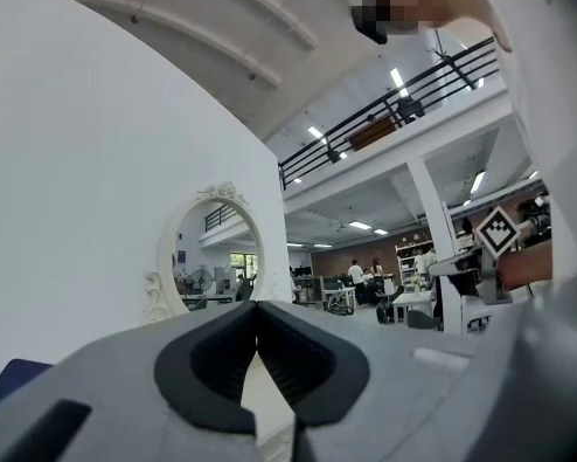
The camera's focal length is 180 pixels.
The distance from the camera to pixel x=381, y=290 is 5.80 m.
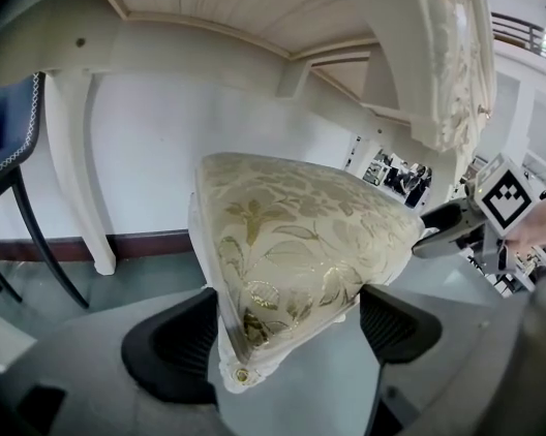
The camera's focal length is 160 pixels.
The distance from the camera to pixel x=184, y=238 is 0.50 m.
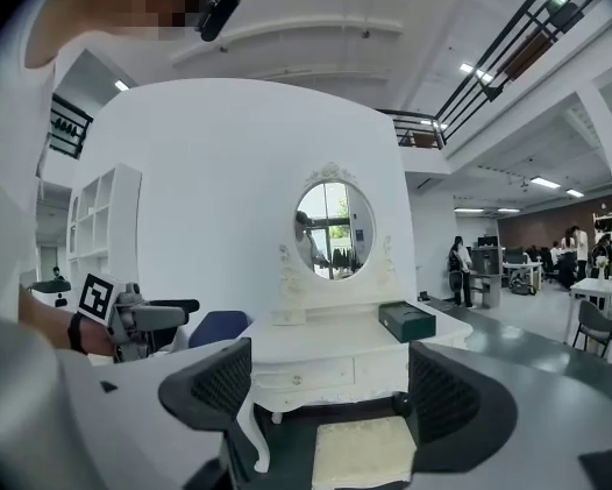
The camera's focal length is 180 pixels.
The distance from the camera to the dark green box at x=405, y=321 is 0.50 m.
